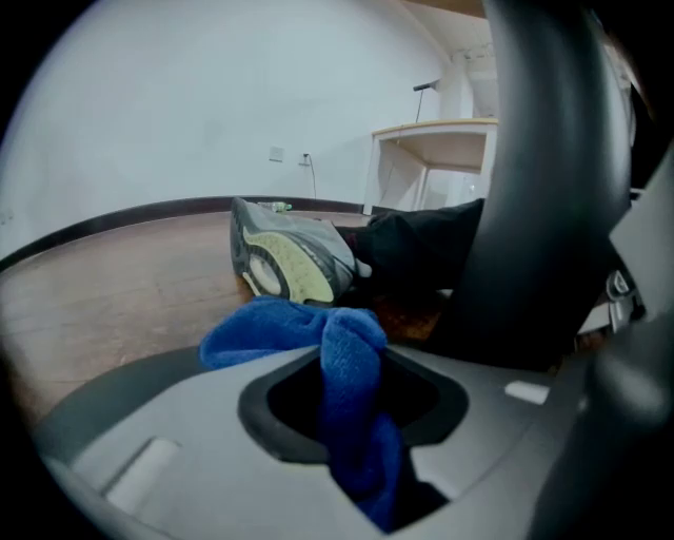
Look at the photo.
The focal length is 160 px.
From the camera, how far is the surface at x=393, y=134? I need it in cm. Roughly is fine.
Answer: approximately 104 cm
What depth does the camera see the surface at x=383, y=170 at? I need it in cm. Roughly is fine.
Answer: approximately 144 cm
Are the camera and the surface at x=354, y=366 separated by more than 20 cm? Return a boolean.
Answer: false
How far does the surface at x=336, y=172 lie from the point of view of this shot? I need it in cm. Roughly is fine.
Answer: approximately 121 cm
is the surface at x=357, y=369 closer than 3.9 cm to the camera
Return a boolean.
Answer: false
